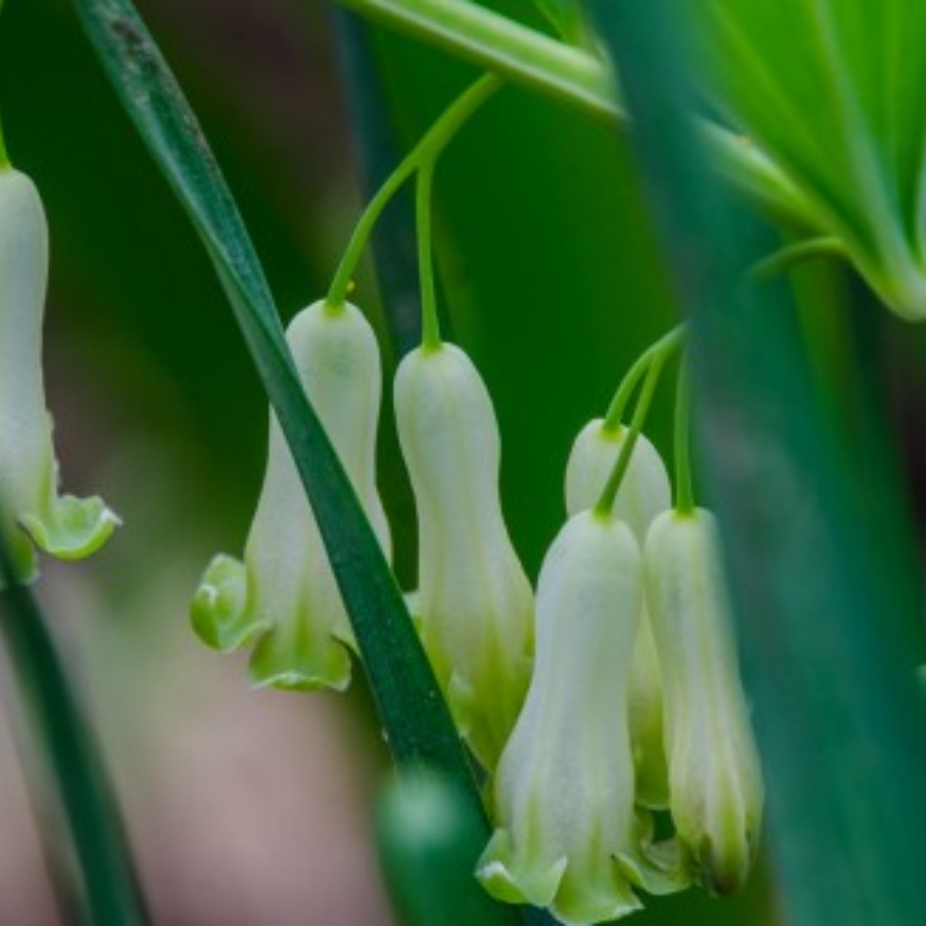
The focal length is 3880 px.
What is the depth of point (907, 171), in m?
0.179
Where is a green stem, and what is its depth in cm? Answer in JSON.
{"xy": [406, 174], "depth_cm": 17.7}
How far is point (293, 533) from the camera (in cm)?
18.7
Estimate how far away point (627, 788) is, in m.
0.177
